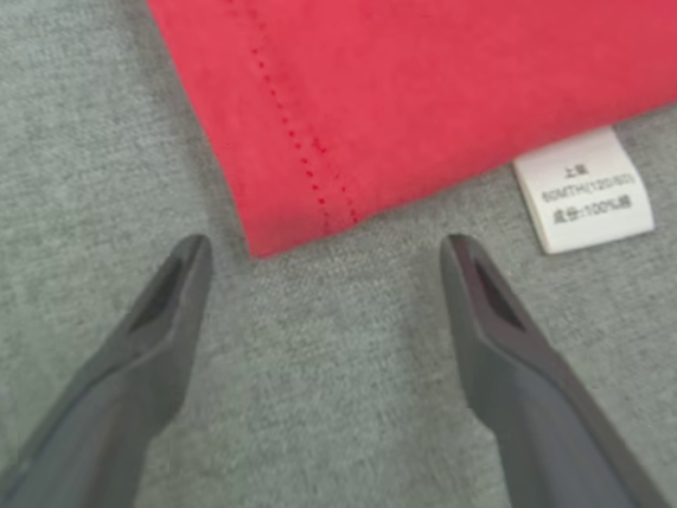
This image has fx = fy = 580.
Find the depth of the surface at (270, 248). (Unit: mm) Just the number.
94
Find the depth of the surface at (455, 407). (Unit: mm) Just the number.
101
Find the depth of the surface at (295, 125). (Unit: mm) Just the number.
94
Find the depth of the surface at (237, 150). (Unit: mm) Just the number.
90
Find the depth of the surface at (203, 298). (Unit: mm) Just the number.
91
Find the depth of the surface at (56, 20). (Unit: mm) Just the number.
104
